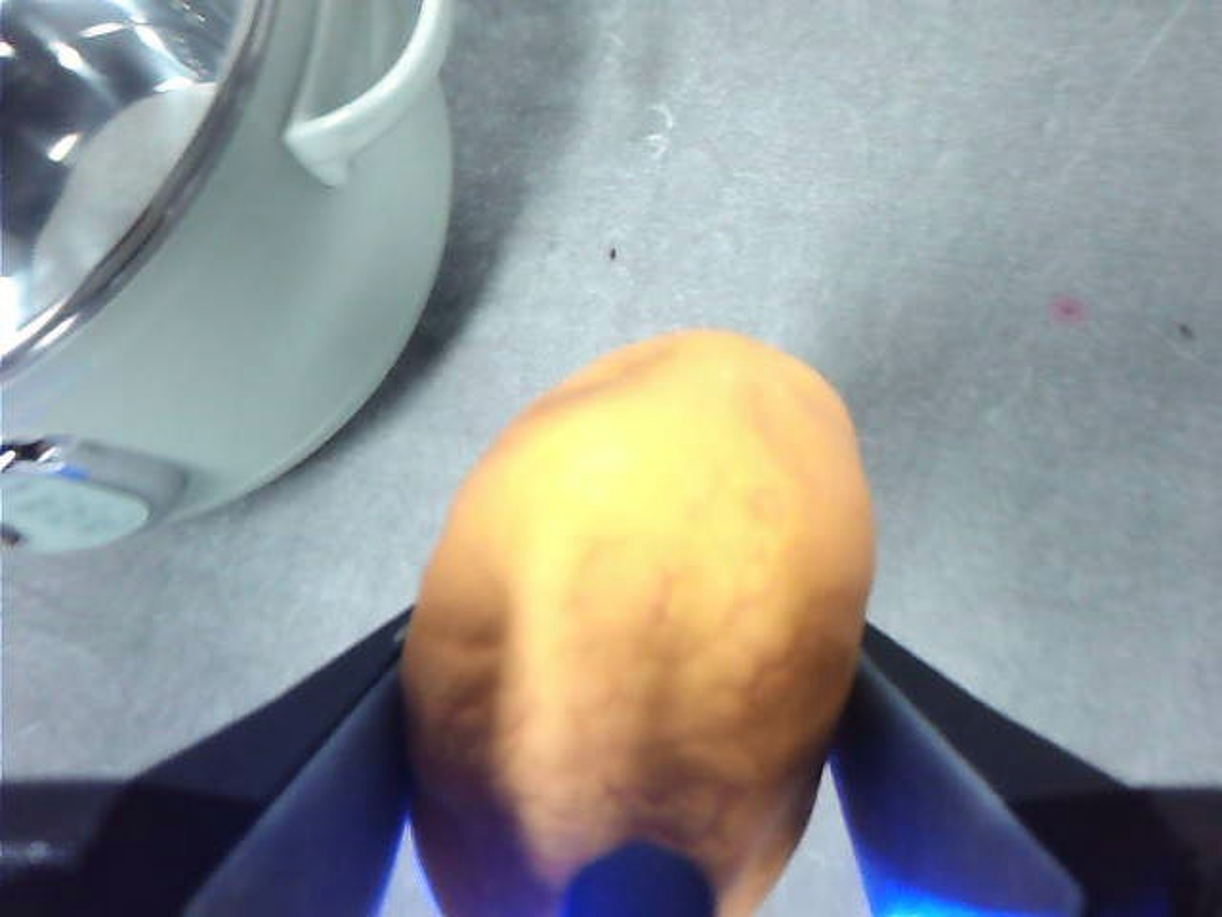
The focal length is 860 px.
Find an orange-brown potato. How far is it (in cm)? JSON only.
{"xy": [634, 639], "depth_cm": 9.5}
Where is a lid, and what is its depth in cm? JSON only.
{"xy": [121, 94], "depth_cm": 34.4}
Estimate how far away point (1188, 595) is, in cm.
27.1
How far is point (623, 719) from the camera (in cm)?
9.6
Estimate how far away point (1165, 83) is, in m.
0.304
